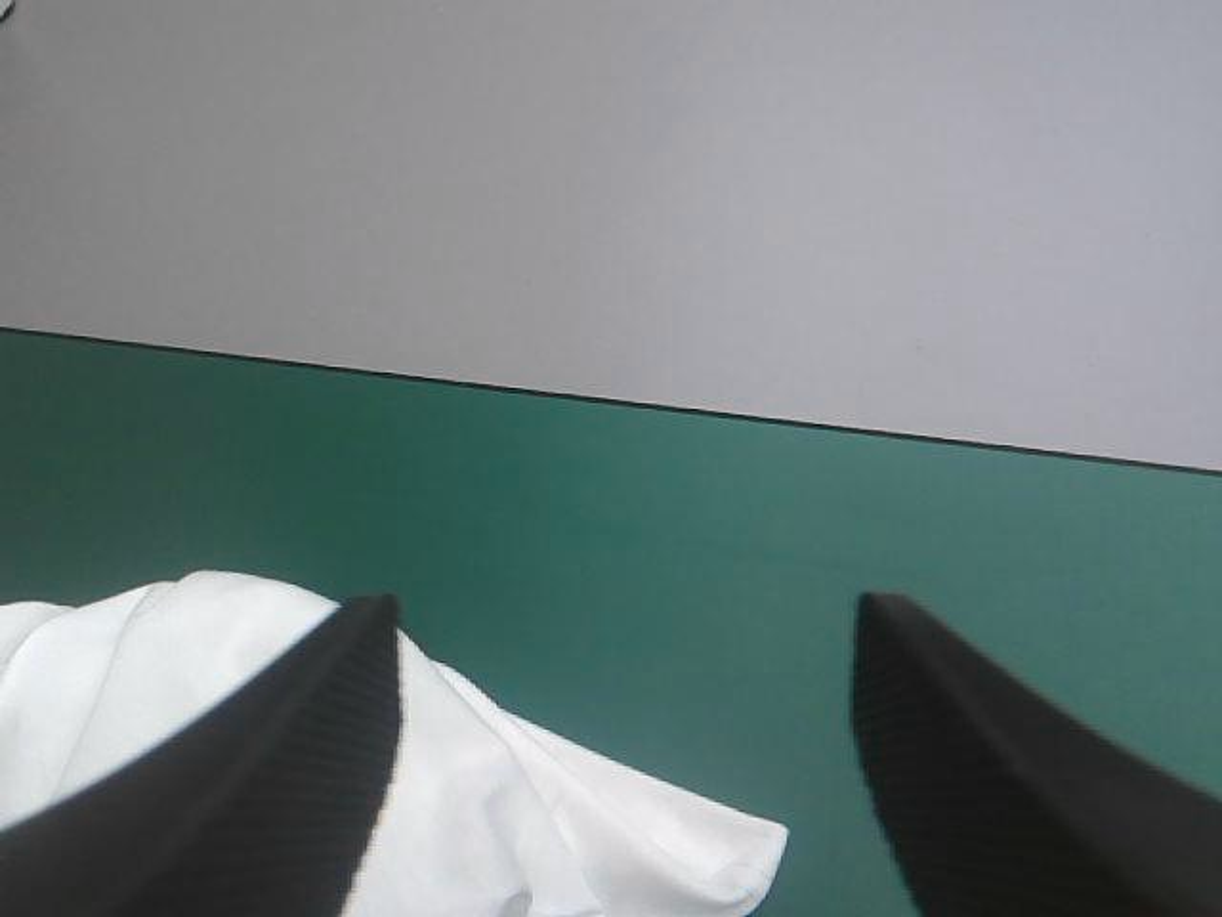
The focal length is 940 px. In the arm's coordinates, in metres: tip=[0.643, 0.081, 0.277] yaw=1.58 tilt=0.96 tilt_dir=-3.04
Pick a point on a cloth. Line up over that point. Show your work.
Cloth: at (506, 820)
Going straight down, the gripper lands at: (677, 865)
Error right in the image ≈ -0.045 m
Error up in the image ≈ 0.009 m
Image right, in the arm's axes = (cos(yaw), sin(yaw)) = (cos(1.58), sin(1.58)) = (-0.009, 1.000)
Image up, in the arm's axes = (-sin(yaw), cos(yaw)) = (-1.000, -0.009)
Move = error right × image right + error up × image up = -0.045 × (-0.009, 1.000) + 0.009 × (-1.000, -0.009) = (-0.009, -0.045) m
Goal = tip + move = (0.643, 0.081) + (-0.009, -0.045) = (0.634, 0.036) m
Length of the move = √((-0.009)² + (-0.045)²) = 0.046 m
Lined up before moving (within 0.02 m)? 0.046 ≥ 0.02, so no
